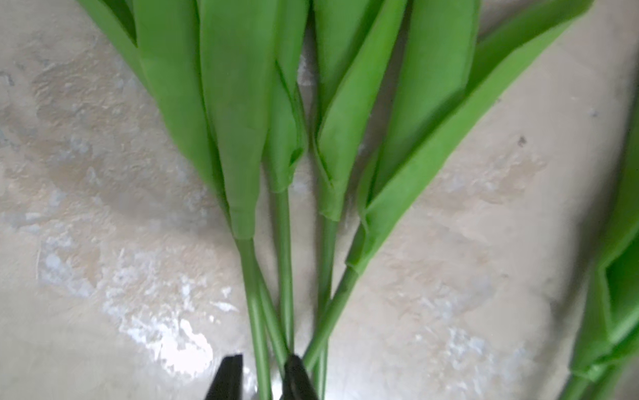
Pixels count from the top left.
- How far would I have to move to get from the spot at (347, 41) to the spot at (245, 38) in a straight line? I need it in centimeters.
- About 3.7 cm
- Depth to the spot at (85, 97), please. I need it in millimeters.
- About 107 mm
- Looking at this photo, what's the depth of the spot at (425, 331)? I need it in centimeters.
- About 14.0 cm
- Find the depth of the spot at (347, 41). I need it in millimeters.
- About 102 mm
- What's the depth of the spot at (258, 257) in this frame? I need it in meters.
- About 0.125 m
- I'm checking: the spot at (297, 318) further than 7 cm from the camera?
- Yes
